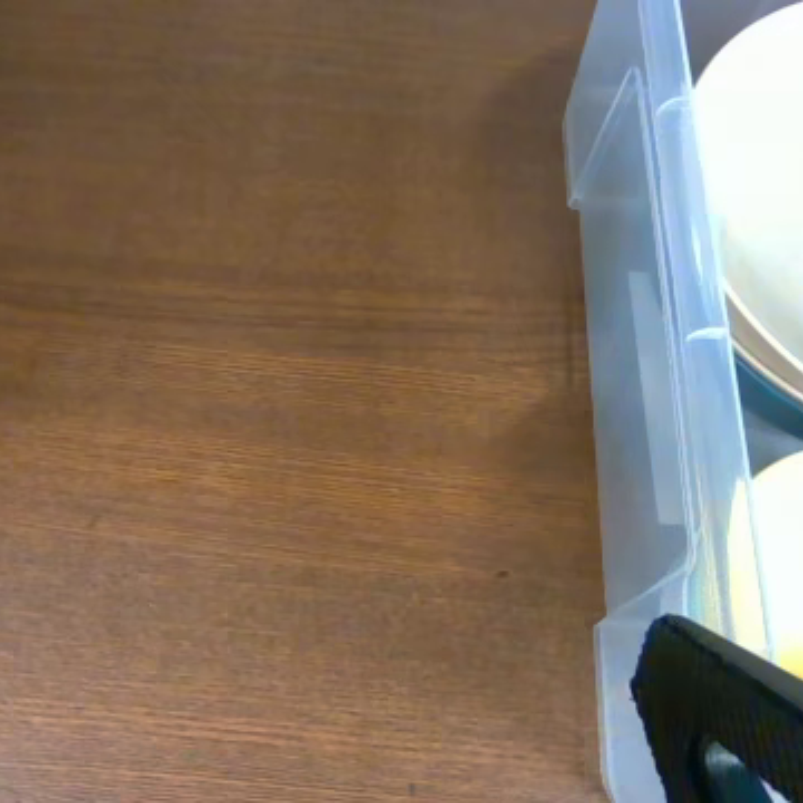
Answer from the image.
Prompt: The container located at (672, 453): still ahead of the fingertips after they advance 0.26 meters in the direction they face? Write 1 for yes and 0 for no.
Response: 0

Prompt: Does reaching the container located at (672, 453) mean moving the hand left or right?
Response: right

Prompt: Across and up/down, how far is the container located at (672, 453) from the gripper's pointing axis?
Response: right by 0.108 meters, down by 0.032 meters

